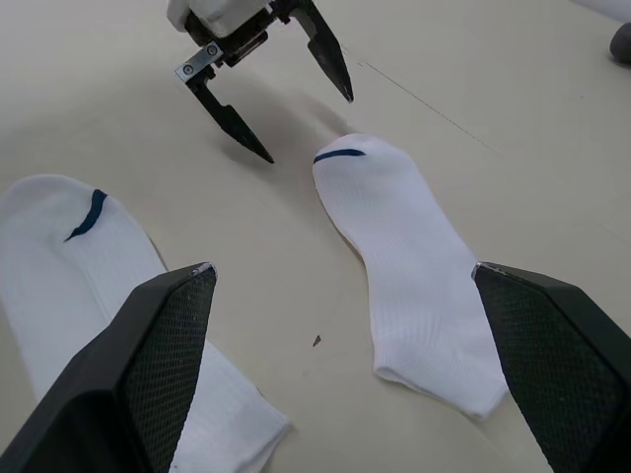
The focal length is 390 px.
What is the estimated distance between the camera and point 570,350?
0.218ft

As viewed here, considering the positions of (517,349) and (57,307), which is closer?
(517,349)

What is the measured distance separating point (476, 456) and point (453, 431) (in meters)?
0.014

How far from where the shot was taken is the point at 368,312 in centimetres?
21.9

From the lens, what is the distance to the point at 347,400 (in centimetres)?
18.8

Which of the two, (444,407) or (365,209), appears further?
(365,209)

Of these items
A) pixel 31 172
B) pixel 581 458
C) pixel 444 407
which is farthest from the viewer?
pixel 31 172

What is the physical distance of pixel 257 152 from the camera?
0.287 meters

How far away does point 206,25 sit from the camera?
24.1cm

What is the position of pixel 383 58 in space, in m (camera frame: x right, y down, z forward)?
(0.073, -0.185, 0.404)

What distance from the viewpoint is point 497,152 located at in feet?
1.059

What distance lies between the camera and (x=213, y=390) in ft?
0.598

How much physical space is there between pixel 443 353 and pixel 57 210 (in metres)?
0.254

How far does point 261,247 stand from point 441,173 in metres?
0.153

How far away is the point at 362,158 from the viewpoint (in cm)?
30.2

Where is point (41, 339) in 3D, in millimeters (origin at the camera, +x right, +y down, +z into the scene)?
(-140, 54, 197)

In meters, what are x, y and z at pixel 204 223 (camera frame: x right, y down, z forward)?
(-0.071, -0.007, 0.252)

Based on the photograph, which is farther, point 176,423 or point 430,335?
point 430,335

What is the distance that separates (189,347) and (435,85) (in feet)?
1.230

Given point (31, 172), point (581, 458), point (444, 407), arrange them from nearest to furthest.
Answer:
point (581, 458), point (444, 407), point (31, 172)

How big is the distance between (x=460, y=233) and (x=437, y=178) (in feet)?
0.172

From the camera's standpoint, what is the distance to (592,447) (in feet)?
0.202

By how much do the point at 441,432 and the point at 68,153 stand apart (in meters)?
0.304
